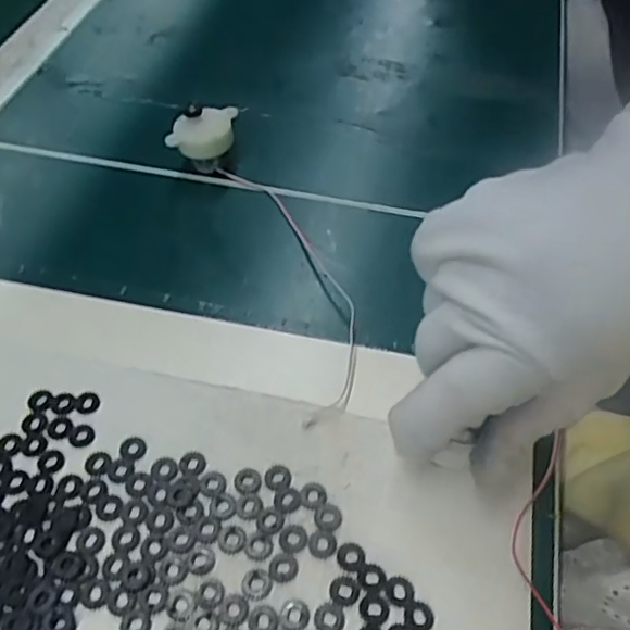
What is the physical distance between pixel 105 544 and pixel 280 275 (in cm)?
14.9

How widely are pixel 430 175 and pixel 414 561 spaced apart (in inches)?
8.88

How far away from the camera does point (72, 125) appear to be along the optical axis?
396 millimetres

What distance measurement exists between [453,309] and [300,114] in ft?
0.762

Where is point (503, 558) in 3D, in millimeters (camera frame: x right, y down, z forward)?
(69, 90, 237)

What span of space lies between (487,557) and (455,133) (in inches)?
10.12

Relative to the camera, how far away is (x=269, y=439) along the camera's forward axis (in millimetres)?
269

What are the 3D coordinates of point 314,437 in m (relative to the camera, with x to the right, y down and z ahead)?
(0.000, 0.051, 0.269)

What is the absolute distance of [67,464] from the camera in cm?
26.1

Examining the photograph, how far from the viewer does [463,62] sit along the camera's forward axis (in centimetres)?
44.2

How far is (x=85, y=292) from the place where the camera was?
1.043 feet

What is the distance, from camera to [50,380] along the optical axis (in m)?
0.285

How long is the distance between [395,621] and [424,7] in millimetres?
429

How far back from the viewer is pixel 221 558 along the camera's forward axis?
239 mm

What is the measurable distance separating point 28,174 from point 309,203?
163 mm

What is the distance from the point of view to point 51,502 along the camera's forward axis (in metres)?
0.252

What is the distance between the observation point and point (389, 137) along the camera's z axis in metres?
0.396

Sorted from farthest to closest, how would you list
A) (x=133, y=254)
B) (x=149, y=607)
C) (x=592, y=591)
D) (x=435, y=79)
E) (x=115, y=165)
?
(x=435, y=79) > (x=115, y=165) > (x=133, y=254) > (x=592, y=591) > (x=149, y=607)

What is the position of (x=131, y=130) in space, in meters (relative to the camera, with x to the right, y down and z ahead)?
(-0.112, -0.113, 0.395)

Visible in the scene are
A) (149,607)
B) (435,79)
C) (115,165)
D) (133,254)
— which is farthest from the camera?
(435,79)

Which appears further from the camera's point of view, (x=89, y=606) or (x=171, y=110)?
(x=171, y=110)

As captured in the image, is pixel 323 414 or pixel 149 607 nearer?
pixel 149 607
